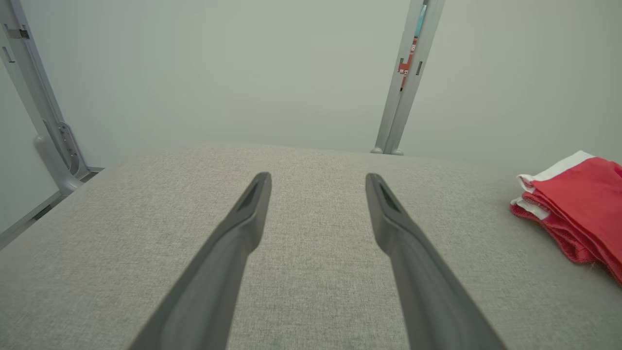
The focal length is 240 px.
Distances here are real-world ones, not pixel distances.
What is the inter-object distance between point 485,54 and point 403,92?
0.725ft

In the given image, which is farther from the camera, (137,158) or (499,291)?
(137,158)

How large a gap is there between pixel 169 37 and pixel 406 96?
64.8 cm

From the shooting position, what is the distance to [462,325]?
5.0 centimetres

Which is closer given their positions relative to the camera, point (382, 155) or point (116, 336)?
point (116, 336)

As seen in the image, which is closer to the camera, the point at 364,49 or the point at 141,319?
the point at 141,319

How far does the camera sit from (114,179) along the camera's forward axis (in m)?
0.313

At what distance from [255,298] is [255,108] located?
582 mm

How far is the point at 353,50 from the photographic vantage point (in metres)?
0.602

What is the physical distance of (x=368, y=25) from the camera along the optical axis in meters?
0.574

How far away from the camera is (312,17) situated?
1.859ft

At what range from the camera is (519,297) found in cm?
20.0

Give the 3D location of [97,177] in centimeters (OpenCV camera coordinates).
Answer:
(-30.7, 1.5, 33.1)

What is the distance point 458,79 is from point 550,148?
42.6 centimetres

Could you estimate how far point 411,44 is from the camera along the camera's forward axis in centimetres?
59.5

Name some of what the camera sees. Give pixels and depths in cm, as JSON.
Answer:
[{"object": "pale wall", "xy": [218, 73], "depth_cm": 63.5}, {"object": "grey post", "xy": [406, 77], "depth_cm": 63.8}]

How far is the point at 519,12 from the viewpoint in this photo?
54.9 centimetres

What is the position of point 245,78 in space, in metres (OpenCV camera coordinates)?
(-0.178, -0.240, 0.642)
